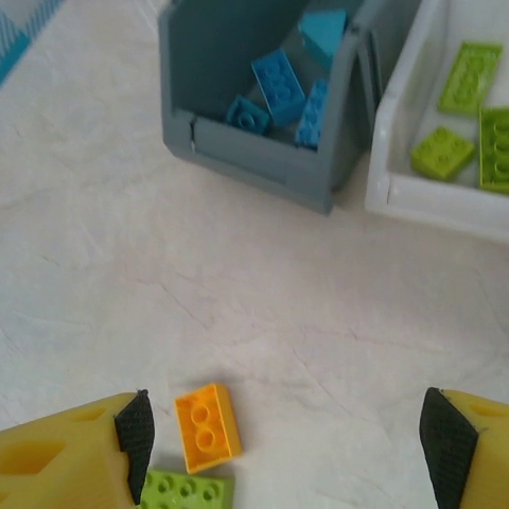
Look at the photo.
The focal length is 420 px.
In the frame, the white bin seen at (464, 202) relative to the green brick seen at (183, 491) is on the right.
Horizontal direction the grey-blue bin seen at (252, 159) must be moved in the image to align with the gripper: right.
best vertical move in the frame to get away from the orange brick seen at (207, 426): up
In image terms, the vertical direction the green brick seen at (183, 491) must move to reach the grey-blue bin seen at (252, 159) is up.
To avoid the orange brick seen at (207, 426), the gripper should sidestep right.
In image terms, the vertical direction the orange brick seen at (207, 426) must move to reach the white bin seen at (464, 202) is up.
